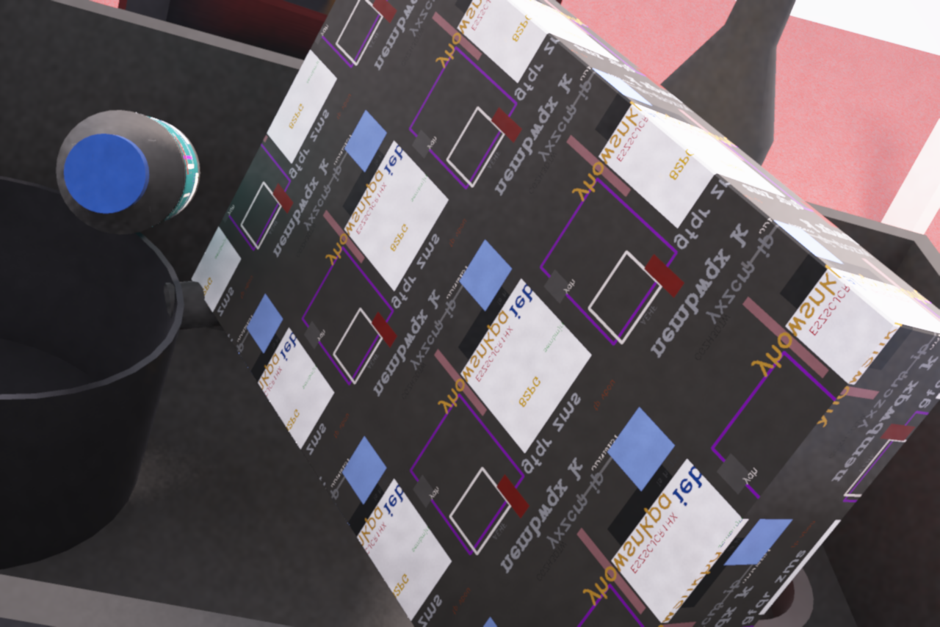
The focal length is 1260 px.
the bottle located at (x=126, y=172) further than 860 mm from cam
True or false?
False

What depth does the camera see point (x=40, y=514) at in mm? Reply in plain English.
Estimated at 521 mm.

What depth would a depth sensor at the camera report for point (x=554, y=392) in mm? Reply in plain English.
Estimated at 417 mm.

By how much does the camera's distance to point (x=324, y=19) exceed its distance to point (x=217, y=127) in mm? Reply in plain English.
It's 924 mm farther away.

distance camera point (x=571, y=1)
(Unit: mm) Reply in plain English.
Its depth is about 4773 mm.

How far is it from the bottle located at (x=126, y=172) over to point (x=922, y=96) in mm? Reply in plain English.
Around 5285 mm, point to point.

